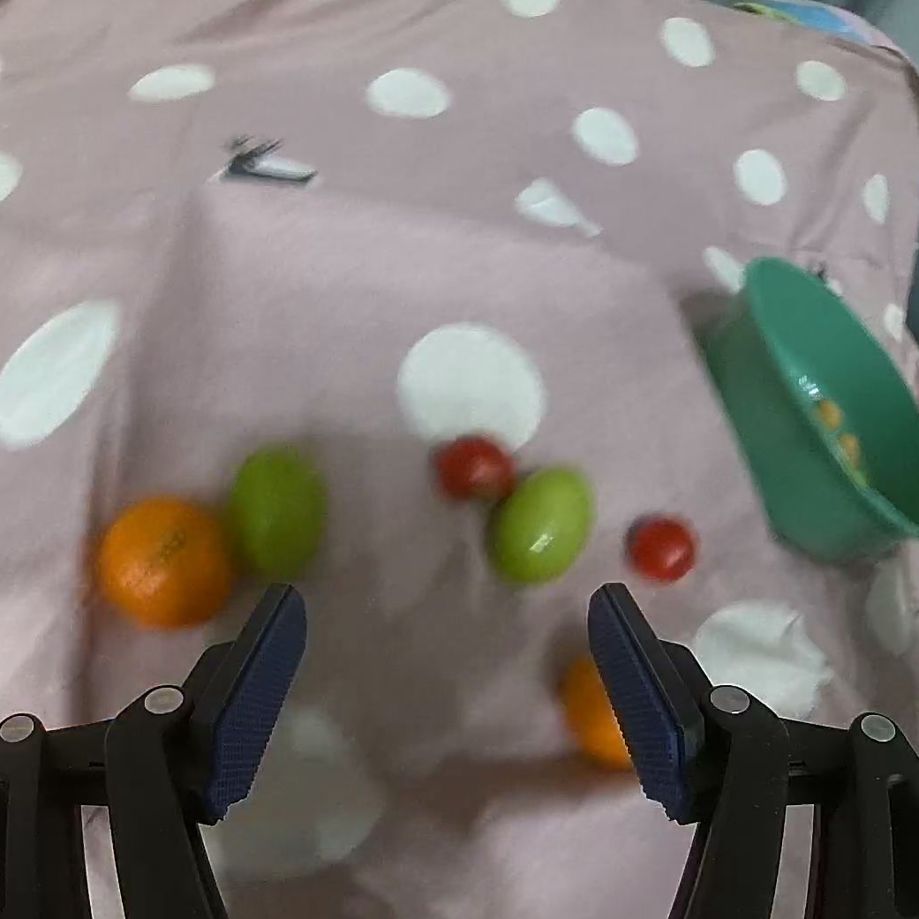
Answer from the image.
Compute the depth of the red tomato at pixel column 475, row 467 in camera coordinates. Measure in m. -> 0.213 meters
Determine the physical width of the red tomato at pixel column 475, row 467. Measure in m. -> 0.033 meters
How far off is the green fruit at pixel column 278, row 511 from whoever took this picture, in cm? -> 16.8 centimeters
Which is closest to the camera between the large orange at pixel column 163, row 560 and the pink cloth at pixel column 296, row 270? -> the large orange
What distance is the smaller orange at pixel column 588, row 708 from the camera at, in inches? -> 6.3 inches
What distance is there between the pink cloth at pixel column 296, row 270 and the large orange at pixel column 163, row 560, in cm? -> 16.1 centimeters
